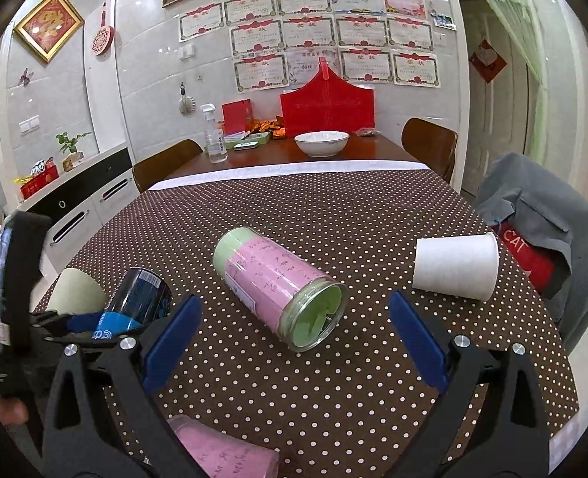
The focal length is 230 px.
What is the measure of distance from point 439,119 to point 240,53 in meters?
1.16

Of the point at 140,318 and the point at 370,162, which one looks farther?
the point at 370,162

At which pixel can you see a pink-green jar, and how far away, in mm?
(282,286), 180 mm

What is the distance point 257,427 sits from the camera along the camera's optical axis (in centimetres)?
13.9

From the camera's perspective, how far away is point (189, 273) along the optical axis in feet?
0.99

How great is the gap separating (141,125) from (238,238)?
1.50 meters

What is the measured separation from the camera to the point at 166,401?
15.3 cm

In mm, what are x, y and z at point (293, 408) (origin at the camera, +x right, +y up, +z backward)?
(0, -135, -152)

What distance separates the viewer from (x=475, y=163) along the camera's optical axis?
173.8 cm

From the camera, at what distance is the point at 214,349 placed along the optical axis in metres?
0.20

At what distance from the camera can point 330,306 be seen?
0.20 metres

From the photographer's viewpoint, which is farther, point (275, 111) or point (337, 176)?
point (275, 111)

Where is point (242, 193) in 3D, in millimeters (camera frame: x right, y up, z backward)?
(-114, 100, -503)

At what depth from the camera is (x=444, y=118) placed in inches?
40.01

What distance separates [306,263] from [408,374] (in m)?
0.14

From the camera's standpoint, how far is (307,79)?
1001 millimetres

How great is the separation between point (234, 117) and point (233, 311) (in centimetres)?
104.4

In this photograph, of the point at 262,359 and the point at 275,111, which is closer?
the point at 262,359
